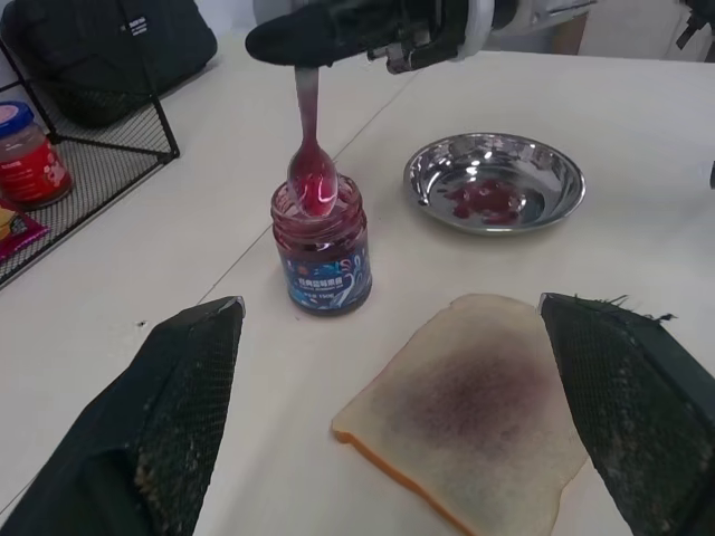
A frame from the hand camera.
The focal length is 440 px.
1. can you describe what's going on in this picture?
a robot gripper is holding a spoon over an open jar of dark jam on a white table. a slice of bread with a purplish smear lies between the dark jaws in the foreground, and a shiny metal dish with some jam in it sits further back. on the left there's a black wire basket with a red jar and a dark bag.
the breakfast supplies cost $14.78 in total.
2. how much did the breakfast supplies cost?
the breakfast supplies cost $14.78.
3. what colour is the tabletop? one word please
white
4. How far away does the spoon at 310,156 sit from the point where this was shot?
Approximately 23.2cm
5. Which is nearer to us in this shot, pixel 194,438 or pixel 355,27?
Pixel 194,438
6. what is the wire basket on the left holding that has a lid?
a jar with a red label
